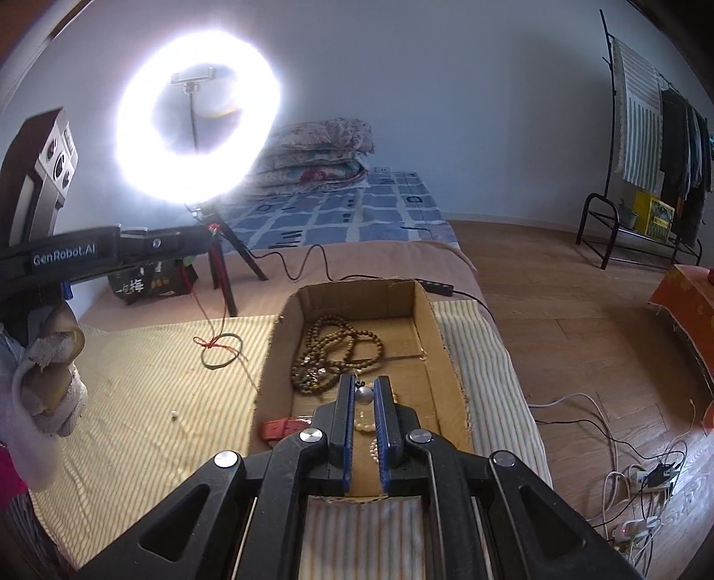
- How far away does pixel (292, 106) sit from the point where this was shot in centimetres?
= 123.3
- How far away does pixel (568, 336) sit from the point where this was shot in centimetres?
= 75.3
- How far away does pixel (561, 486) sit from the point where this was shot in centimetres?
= 39.1
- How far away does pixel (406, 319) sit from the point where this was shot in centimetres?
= 37.9
